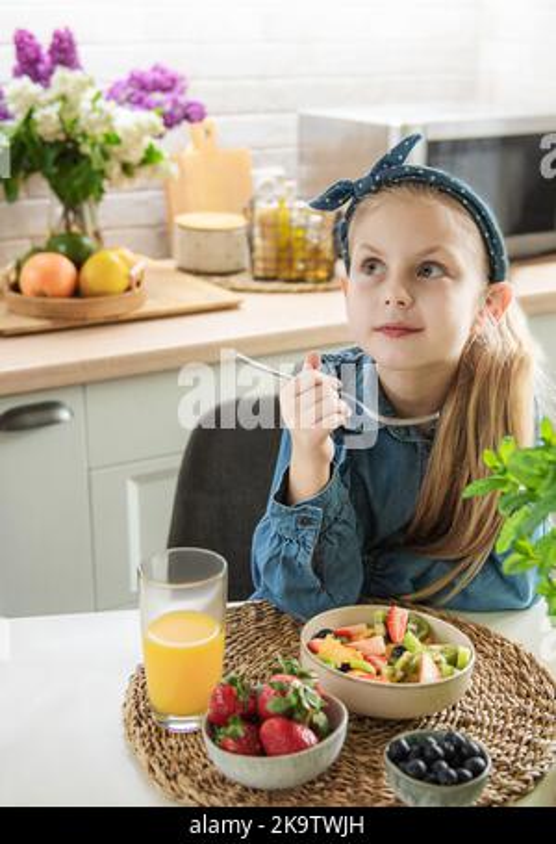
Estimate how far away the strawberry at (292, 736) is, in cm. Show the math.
Opposite edges: (259, 737), (317, 737)
True span ≈ 4.8 cm
Span in the image = 317 − 259 = 58 px
Focal length ≈ 1220 px
Depth = focal length × true span / span in the image = 1220 × 4.8 / 58 = 101.0 cm
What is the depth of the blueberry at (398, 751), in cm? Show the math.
Opposite edges: (398, 738), (398, 764)
True span ≈ 2.2 cm
Span in the image = 764 − 738 = 26 px
Depth = focal length × true span / span in the image = 1220 × 2.2 / 26 = 103.2 cm
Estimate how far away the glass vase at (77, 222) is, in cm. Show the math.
Opposite edges: (51, 231), (101, 231)
True span ≈ 10.2 cm
Span in the image = 101 − 51 = 50 px
Depth = focal length × true span / span in the image = 1220 × 10.2 / 50 = 248.9 cm
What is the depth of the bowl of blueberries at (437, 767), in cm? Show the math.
Opposite edges: (384, 767), (491, 767)
True span ≈ 8.6 cm
Span in the image = 491 − 384 = 107 px
Depth = focal length × true span / span in the image = 1220 × 8.6 / 107 = 98.1 cm
